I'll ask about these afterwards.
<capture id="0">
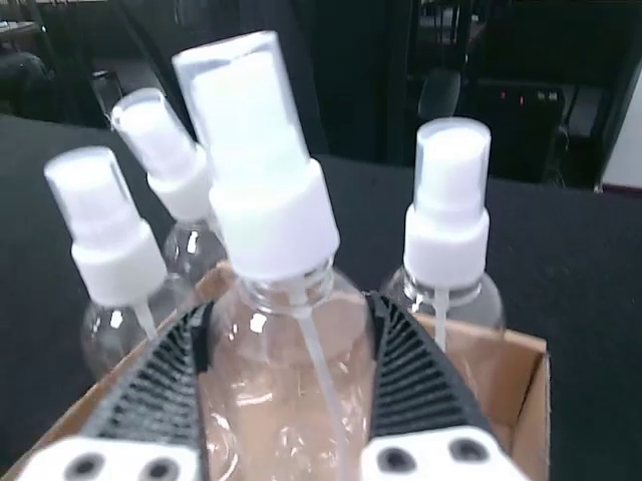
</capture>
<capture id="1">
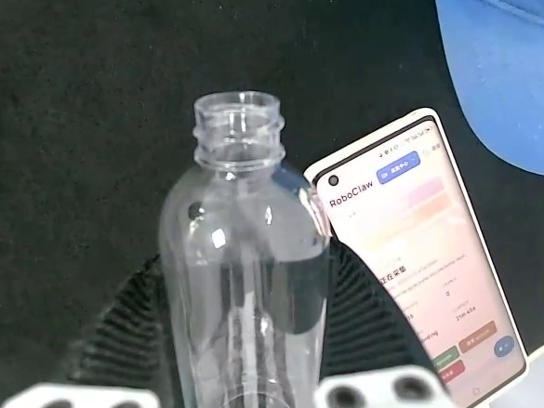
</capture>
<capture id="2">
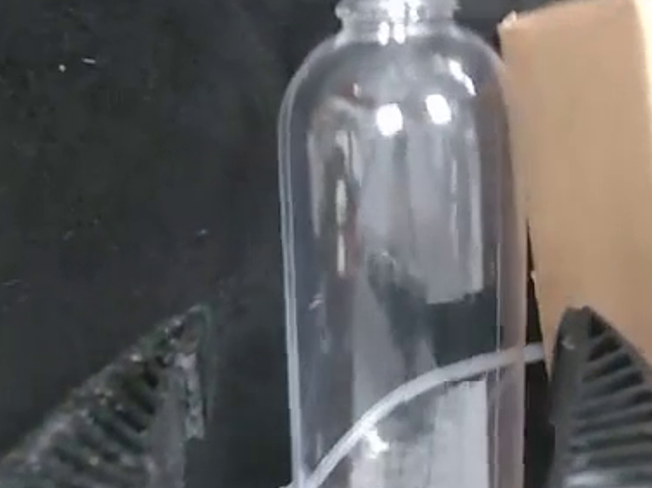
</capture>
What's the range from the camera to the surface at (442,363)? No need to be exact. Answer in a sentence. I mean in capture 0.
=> That's 99 millimeters.
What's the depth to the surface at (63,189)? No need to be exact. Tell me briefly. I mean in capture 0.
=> Roughly 116 millimeters from the viewpoint.
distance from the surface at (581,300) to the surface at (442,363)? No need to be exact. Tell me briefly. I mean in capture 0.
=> About 198 millimeters, straight-line.
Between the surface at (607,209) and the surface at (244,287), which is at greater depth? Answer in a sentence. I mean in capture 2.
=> The surface at (244,287) is further away.
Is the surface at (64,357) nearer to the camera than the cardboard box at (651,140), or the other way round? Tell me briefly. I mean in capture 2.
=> The cardboard box at (651,140), by the look of it.
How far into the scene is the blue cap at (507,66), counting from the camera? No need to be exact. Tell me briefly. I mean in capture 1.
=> 200 millimeters, roughly.
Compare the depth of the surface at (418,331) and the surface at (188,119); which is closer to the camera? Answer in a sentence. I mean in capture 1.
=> It's the surface at (188,119).
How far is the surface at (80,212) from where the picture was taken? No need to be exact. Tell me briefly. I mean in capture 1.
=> About 176 millimeters.
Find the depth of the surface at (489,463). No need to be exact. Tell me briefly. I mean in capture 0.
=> Around 74 millimeters.
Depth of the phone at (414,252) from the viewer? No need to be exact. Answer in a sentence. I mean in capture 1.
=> It's 210 millimeters away.
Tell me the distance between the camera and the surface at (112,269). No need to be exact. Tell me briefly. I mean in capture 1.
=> 182 millimeters or so.
